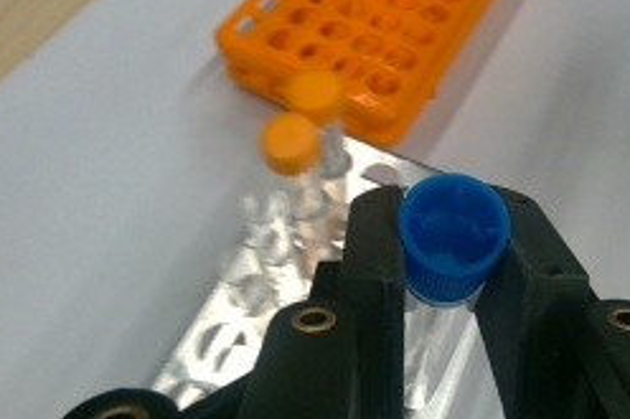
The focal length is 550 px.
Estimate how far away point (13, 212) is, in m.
0.311
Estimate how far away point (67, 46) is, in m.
0.375
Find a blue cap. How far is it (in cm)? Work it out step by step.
Location: (453, 222)
Edge pixels: (446, 176), (465, 294)
Apparent size = sqrt((465 - 446)^2 + (294 - 176)^2) = 120 px
Actual size ≈ 2.0 cm
Depth = focal length * actual size / apparent size = 550 * 2.0 / 120 = 9.2 cm
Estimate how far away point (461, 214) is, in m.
0.094
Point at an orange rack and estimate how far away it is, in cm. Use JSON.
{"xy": [367, 11], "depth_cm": 34.3}
